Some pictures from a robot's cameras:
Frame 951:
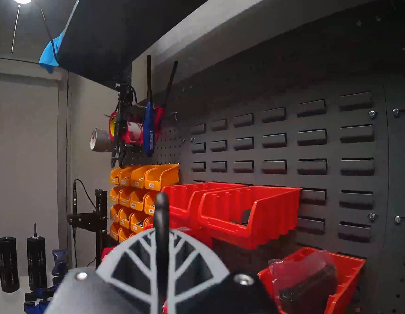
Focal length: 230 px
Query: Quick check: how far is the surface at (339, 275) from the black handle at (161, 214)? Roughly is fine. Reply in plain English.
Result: Around 15 inches.
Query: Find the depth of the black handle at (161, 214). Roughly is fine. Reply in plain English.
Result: Roughly 4 inches.
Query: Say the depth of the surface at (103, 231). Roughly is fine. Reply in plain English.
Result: Maybe 31 inches.
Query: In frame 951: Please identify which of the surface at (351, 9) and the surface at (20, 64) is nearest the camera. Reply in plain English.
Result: The surface at (351, 9), I think.
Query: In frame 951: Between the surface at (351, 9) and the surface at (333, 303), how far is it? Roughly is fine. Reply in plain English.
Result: The distance is about 17 inches.
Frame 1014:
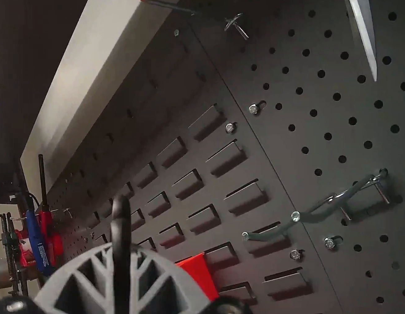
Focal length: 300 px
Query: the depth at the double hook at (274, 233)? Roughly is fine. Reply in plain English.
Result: Roughly 13 inches from the viewpoint.
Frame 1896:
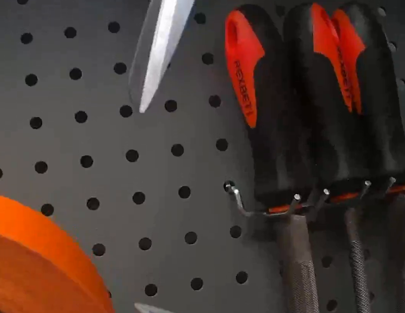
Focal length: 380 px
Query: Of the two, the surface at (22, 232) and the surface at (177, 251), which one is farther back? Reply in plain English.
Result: That's the surface at (177, 251).
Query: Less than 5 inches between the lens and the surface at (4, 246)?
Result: Yes.
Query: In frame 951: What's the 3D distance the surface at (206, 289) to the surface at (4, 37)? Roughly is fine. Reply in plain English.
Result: Somewhere around 115 inches.
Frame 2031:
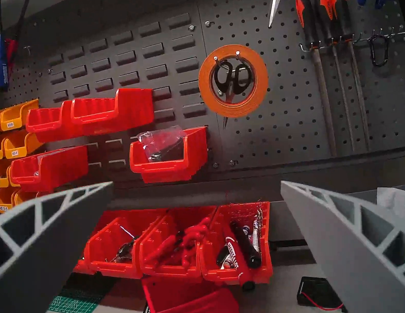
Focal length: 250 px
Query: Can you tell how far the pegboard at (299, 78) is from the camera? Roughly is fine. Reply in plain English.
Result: About 19 inches from the camera.
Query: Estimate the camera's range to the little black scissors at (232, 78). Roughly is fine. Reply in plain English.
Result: Approximately 17 inches.
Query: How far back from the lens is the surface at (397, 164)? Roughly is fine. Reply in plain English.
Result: Roughly 18 inches from the viewpoint.
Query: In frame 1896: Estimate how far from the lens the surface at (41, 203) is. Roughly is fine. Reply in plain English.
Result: It's about 7 inches away.
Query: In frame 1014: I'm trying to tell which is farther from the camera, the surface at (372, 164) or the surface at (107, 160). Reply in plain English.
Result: The surface at (107, 160) is farther.
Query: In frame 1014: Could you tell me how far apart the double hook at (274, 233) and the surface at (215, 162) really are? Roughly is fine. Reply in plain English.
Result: Straight line: 4 inches.
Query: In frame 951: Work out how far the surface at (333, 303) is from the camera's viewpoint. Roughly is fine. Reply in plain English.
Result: Looks like 9 inches.
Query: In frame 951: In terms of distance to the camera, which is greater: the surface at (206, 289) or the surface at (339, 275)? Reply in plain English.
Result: The surface at (339, 275), I'd say.
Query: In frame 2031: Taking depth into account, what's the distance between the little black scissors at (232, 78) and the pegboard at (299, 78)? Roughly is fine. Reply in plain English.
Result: The distance is about 6 inches.
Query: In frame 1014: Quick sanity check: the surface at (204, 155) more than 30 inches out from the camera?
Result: No.
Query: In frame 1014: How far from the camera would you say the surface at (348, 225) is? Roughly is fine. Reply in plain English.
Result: The surface at (348, 225) sits about 11 inches away.
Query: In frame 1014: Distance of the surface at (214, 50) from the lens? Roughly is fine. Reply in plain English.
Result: The surface at (214, 50) sits about 14 inches away.
